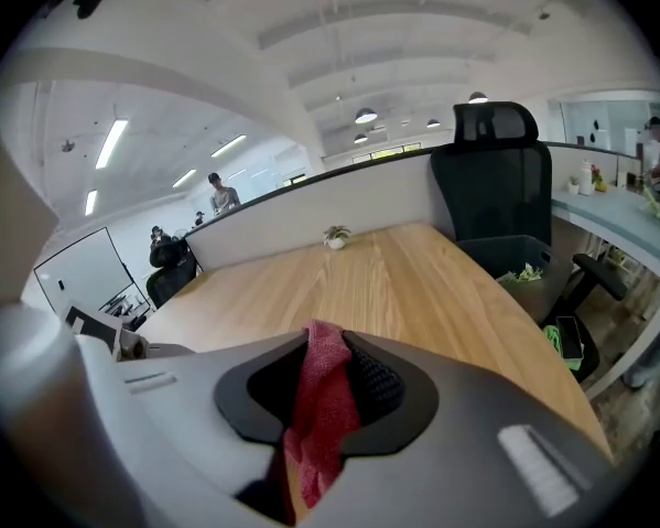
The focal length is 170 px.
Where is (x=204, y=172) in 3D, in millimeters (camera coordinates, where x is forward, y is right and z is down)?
(4149, -4084, -2889)

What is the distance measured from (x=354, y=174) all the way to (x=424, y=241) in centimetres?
34.3

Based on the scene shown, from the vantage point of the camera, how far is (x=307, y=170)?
4.531 m

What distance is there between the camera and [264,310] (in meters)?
0.390

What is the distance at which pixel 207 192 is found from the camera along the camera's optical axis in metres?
4.512

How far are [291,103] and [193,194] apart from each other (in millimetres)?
4531

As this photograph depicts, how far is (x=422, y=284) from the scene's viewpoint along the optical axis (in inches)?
11.68

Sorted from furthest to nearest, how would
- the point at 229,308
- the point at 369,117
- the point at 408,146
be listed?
the point at 408,146 → the point at 369,117 → the point at 229,308

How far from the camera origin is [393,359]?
73mm

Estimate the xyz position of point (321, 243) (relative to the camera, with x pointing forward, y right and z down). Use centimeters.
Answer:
(68.6, -3.7, -8.8)

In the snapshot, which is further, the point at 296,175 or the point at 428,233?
the point at 296,175

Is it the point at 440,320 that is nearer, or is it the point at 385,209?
the point at 440,320

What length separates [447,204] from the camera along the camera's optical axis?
48.6cm

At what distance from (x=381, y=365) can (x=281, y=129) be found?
3.481 meters

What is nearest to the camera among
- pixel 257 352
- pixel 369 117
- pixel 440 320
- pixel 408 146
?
pixel 257 352

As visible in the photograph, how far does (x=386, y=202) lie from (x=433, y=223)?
8.42 inches

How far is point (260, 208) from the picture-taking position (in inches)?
25.89

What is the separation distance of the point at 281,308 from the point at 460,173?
0.696 meters

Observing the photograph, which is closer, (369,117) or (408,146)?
(369,117)

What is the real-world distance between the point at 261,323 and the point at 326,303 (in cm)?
15.5

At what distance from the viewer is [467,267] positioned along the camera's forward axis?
0.285 metres

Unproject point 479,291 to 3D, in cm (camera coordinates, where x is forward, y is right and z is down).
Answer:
(22.7, 25.7, 5.1)

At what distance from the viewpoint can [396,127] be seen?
177.56 inches
